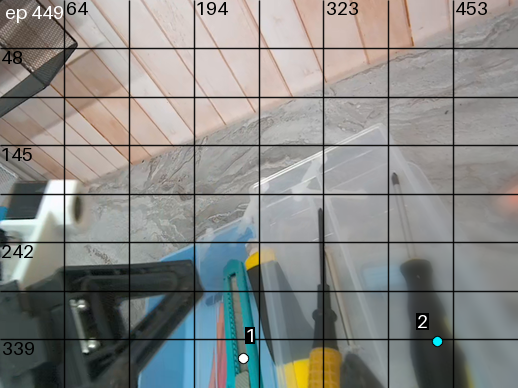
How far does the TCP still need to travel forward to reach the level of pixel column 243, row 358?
12.1 centimetres
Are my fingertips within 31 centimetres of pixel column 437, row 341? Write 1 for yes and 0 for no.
1
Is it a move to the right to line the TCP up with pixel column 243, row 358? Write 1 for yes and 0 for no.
1
